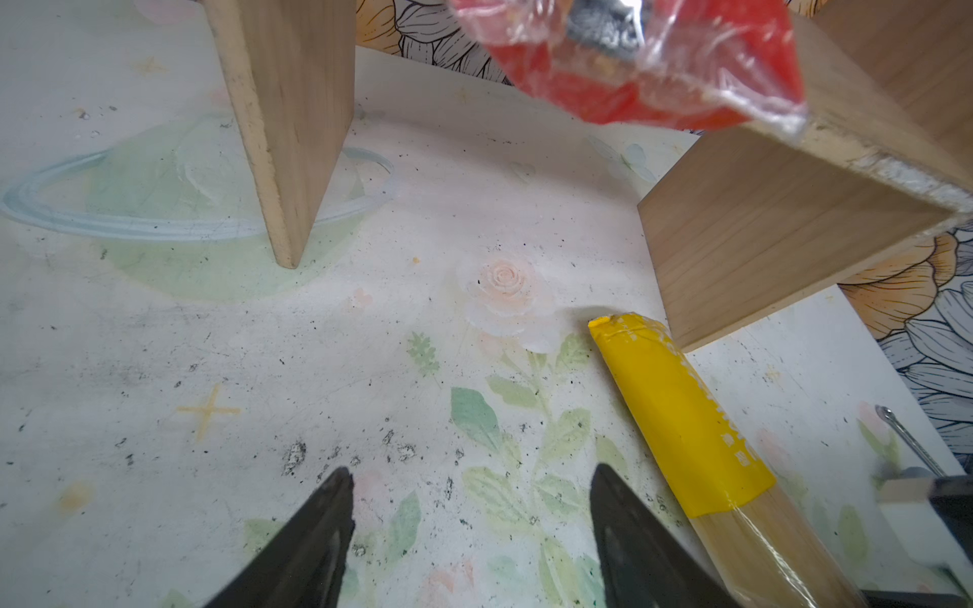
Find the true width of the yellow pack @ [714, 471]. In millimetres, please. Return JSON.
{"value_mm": 65}
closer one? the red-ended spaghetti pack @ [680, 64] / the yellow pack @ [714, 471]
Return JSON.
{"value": "red-ended spaghetti pack"}
